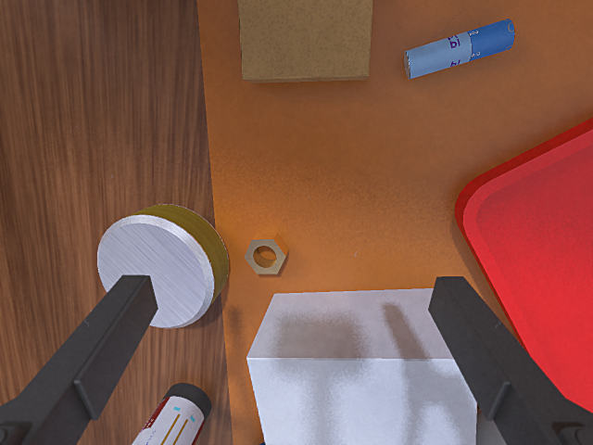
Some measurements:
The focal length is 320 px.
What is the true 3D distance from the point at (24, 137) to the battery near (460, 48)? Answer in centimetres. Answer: Approximately 29.4 cm.
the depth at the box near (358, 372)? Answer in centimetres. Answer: Approximately 16.6 cm.
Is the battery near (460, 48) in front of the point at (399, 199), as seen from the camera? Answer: Yes.
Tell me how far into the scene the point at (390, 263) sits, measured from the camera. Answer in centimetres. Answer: Approximately 21.8 cm.
